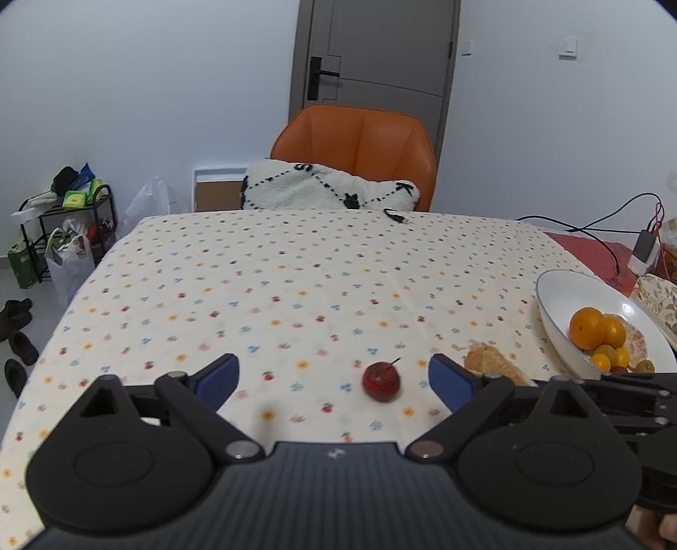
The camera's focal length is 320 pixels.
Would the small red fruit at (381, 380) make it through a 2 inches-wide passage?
Yes
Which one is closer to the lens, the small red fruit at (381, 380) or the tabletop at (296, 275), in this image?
The small red fruit
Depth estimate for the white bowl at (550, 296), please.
Approx. 28.1 centimeters
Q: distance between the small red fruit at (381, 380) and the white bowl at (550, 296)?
Approx. 22.6 centimeters
